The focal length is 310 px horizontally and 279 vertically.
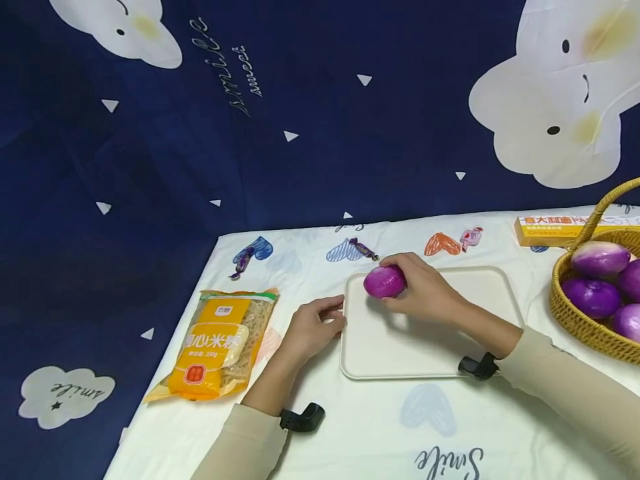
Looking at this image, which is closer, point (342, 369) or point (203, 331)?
point (342, 369)

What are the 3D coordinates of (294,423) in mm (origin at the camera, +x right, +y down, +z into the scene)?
(-31, 266, 418)

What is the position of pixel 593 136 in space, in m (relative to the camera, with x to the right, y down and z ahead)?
(0.463, -0.197, 0.467)

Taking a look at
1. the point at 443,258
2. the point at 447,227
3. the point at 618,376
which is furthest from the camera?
the point at 447,227

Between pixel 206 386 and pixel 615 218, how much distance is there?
79.8 cm

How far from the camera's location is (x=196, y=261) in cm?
69.8

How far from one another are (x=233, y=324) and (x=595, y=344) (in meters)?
0.566

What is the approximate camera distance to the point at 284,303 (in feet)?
1.998

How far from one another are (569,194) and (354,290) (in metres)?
0.510

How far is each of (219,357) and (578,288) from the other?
566 mm

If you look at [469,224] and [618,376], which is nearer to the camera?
[618,376]

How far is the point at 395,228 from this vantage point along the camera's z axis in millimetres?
696

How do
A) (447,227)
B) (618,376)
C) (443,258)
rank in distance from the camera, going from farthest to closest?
(447,227), (443,258), (618,376)

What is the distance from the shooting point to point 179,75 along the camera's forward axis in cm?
51.2

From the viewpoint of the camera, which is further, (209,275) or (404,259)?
(209,275)

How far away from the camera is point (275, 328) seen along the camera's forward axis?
580 mm

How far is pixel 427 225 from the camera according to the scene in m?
0.687

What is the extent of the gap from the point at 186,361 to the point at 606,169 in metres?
0.820

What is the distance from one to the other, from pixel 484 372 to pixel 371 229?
0.400 metres

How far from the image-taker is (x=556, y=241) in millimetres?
549

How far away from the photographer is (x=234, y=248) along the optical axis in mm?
741

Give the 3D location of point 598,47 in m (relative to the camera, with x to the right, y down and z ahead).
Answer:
(0.398, -0.307, 0.392)

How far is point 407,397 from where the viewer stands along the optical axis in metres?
0.439
